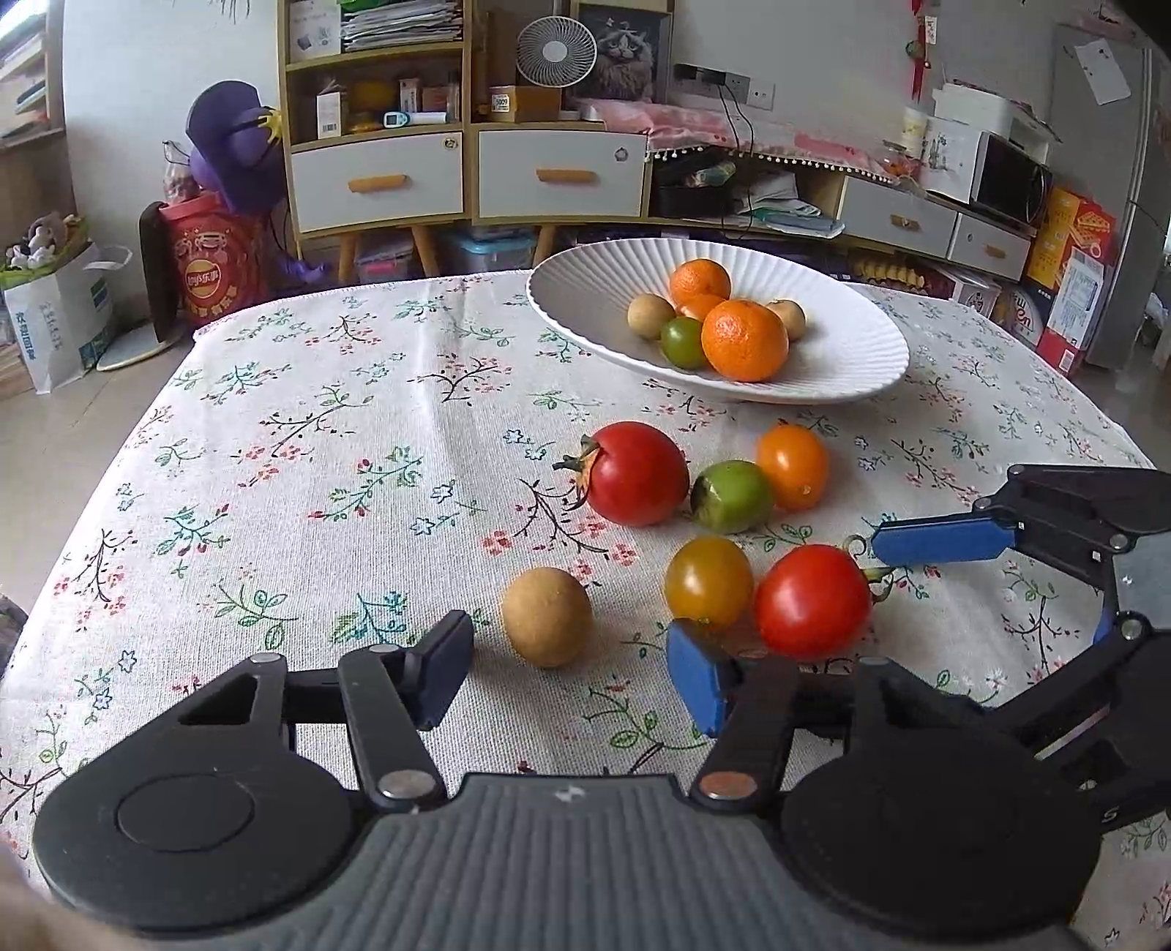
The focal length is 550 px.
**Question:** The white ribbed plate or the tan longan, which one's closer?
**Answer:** The tan longan

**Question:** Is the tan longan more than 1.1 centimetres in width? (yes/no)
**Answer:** Yes

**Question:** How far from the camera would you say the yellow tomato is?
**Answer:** Around 15.5 centimetres

